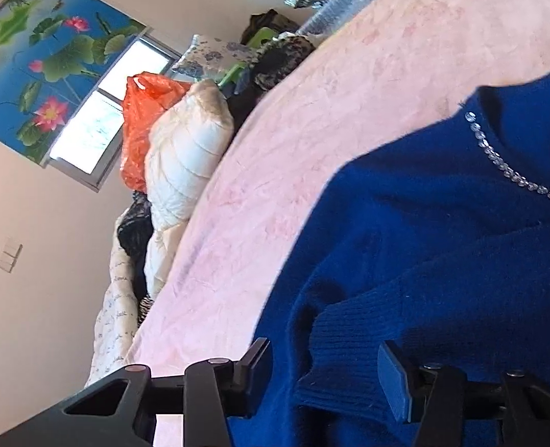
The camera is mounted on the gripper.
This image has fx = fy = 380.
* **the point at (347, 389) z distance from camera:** 153 millimetres
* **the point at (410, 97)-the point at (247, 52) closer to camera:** the point at (410, 97)
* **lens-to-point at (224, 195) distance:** 602 millimetres
